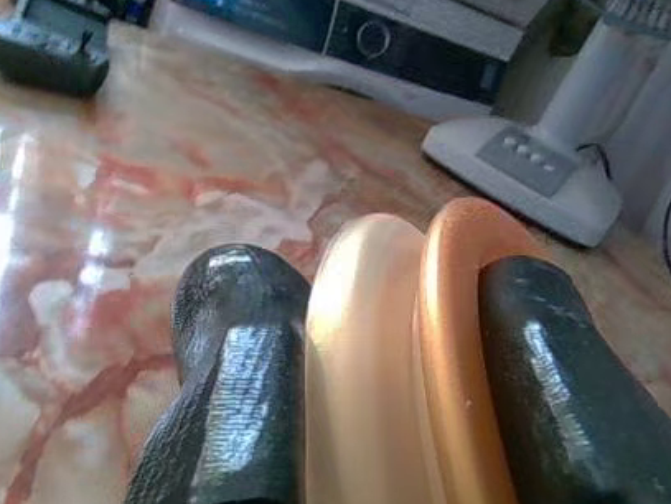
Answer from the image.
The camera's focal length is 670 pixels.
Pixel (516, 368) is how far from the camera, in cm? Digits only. 7.0
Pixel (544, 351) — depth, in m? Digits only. 0.069
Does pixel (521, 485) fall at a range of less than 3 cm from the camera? No.
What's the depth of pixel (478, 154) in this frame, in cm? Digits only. 73.9
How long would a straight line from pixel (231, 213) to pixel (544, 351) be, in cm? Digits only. 42.1
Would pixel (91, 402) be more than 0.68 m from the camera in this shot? No.
